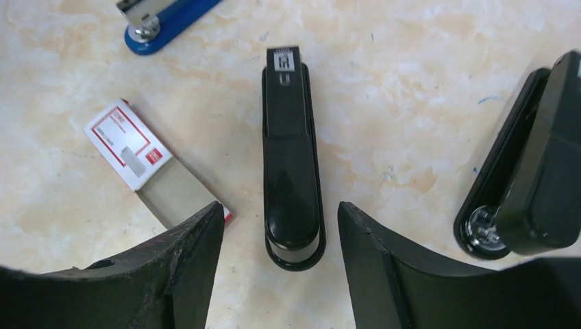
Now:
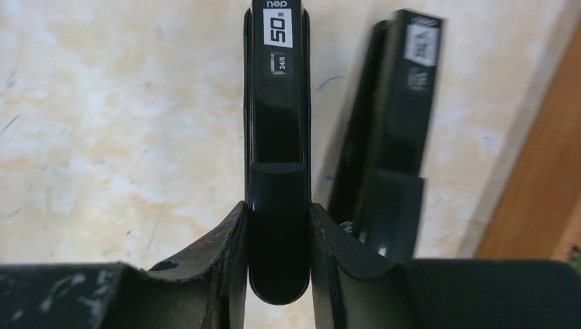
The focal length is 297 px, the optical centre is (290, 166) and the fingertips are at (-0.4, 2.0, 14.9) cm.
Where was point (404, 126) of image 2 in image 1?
[577, 112]
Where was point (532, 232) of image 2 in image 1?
out of view
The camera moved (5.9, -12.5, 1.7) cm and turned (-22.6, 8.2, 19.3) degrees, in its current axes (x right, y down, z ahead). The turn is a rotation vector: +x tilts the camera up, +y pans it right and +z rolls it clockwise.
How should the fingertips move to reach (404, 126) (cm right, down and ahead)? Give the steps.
In image 1: (577, 112)
Lens distortion: small
With the camera's turn undone = (577, 112) rotated by (22.6, -8.2, -19.3) degrees = (502, -110)
Disparity in y = -110 - 126 = -236 px
Pixels from centre = -110 - 166 = -276 px
Depth = (focal length * move down - pixels from centre * move ahead) / disparity = (297 * (-12.5) - (-276) * 1.7) / (-236) = (-3712.5 - (-469.2)) / (-236) = -3243.3 / (-236) = 13.7 cm
Right of the camera = (x - centre x) * depth / focal length = (404 - 290) * 13.7 / 297 = 5.3 cm
Down from the camera = (y - centre y) * depth / focal length = (126 - 166) * 13.7 / 297 = -1.8 cm
Offset = (right, down, depth) - fingertips = (5.3, -1.8, 13.7) - (-0.4, 2.0, 14.9) = (5.7, -3.8, -1.2) cm
Between the fingers? no
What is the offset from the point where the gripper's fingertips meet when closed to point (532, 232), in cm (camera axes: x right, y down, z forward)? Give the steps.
In image 1: out of view, so can't triangulate
Depth by eye ≈ 16.2 cm
Right of the camera ≈ 13.4 cm
Down from the camera ≈ 3.6 cm
Offset = (right, down, depth) - fingertips = (13.4, 3.6, 16.2) - (-0.4, 2.0, 14.9) = (13.8, 1.6, 1.3) cm
Between the fingers? no
